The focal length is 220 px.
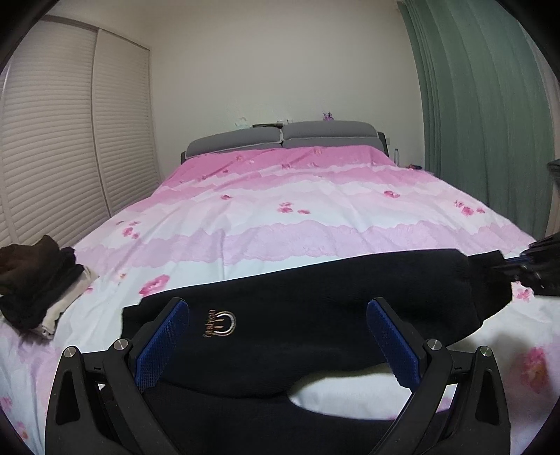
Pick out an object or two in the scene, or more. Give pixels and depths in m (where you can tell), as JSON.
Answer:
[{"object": "pink bedspread", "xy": [298, 210], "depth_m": 0.560}, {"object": "grey headboard", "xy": [284, 135], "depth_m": 1.749}, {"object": "green curtain", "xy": [483, 123]}]

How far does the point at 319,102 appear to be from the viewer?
1.767m

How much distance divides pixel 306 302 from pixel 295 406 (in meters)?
0.131

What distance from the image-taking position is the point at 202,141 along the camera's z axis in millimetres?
1793

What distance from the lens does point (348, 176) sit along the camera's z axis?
89.9 cm

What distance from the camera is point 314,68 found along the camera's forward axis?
1608mm

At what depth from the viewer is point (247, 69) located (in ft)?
5.425

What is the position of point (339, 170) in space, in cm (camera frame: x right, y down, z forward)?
(31.9, -34.3, 102.9)

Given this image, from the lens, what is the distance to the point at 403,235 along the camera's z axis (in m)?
0.421

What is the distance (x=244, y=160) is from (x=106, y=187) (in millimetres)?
1162

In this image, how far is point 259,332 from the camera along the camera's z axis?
246 millimetres

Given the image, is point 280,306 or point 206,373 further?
point 280,306

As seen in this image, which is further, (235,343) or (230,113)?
(230,113)

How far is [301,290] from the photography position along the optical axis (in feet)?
0.901

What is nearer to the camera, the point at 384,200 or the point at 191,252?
the point at 191,252

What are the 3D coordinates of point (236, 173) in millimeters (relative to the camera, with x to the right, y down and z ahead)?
(-233, -367, 1188)

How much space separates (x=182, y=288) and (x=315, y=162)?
1142 mm

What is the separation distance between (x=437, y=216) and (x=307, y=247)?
39.9cm
